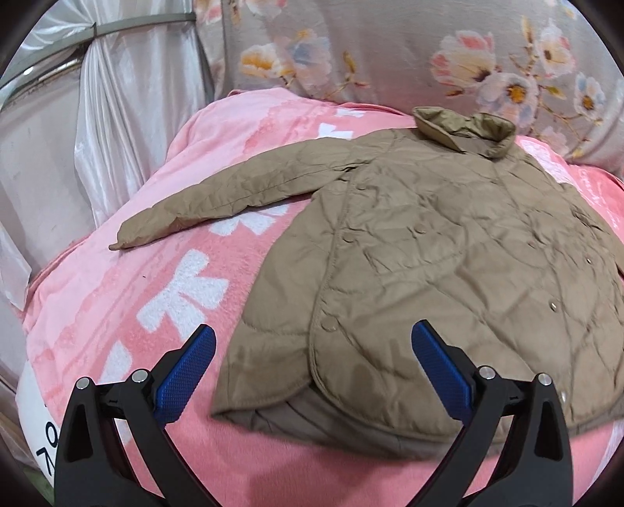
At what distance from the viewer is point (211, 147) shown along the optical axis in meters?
0.504

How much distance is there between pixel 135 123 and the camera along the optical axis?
40.3 cm

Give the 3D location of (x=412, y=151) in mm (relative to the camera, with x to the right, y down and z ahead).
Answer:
(178, -180, 369)

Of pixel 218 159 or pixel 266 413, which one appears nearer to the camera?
pixel 266 413

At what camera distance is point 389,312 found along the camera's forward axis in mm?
170

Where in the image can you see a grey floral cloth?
[390, 51]

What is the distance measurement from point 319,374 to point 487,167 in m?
0.434

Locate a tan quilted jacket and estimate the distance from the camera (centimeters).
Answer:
(429,250), 21.4 centimeters

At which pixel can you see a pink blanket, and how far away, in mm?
[137, 273], 262 mm

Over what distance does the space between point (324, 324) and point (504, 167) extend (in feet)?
1.473

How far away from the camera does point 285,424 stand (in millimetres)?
124

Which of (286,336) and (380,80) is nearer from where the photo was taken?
(286,336)

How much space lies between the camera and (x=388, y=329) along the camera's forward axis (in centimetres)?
15.6

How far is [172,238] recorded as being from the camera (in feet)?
1.001

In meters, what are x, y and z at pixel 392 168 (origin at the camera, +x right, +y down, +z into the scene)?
(0.116, -0.122, 0.316)

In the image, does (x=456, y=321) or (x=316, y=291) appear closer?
(x=456, y=321)

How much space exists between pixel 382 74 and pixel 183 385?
719mm

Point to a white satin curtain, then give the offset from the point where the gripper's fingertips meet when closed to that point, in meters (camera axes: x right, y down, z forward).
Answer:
(129, 117), offset (-0.436, -0.360, 0.248)

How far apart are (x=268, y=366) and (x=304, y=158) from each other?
1.055ft

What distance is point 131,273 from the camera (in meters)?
0.263

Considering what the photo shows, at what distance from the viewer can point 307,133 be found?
1.706 feet
